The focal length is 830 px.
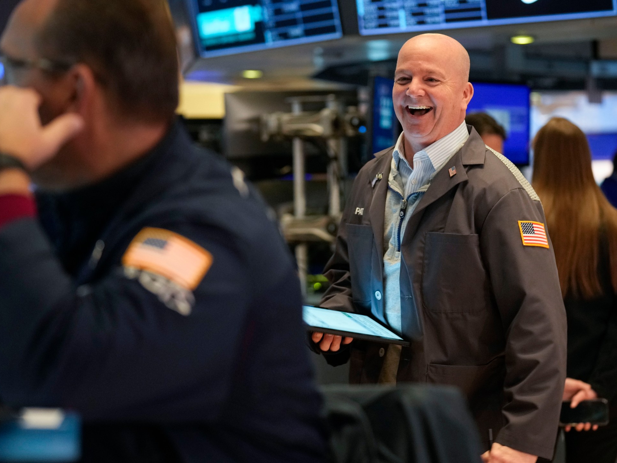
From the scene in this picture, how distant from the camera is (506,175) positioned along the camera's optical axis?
6.79 feet

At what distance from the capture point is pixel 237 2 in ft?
15.7

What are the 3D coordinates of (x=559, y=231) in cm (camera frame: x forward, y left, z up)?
(284, -86, 0)

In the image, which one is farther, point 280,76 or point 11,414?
point 280,76

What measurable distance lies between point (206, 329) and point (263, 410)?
0.51 feet

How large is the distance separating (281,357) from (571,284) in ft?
6.75

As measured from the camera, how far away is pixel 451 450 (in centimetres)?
110

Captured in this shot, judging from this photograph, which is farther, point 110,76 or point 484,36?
point 484,36

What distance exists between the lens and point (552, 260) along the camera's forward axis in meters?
2.03

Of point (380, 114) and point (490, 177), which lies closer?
point (490, 177)

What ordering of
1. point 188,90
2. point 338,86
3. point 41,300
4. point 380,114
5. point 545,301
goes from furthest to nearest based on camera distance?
1. point 188,90
2. point 338,86
3. point 380,114
4. point 545,301
5. point 41,300

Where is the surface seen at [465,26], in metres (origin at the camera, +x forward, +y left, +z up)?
(4.17, -0.79, 1.03)

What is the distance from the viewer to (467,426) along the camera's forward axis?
1.12m

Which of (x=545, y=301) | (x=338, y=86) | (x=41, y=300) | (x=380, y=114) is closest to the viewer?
(x=41, y=300)

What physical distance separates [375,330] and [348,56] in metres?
3.35

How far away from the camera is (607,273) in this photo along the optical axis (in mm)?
2887

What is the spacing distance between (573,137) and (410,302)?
1.18 meters

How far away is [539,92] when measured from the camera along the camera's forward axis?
23.6 feet

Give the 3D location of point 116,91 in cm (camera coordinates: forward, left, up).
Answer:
(103, 24, 17)

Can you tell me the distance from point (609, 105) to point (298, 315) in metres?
8.44

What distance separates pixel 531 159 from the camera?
5.83 meters

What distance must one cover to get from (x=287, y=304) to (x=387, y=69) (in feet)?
15.9

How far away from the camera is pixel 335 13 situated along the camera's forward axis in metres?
4.47
